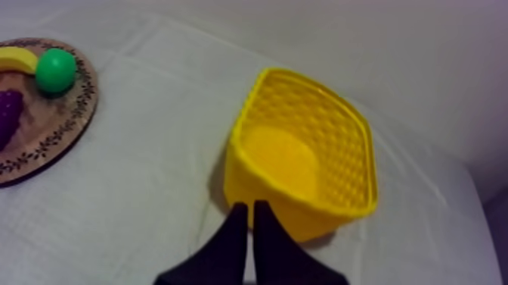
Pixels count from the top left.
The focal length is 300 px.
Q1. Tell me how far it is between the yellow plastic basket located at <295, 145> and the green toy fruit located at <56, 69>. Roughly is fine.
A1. 381 millimetres

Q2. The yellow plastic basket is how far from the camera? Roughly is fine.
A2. 475 millimetres

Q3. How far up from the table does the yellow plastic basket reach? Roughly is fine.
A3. 108 millimetres

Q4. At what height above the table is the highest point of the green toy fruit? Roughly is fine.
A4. 60 millimetres

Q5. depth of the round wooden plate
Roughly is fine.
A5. 306 millimetres

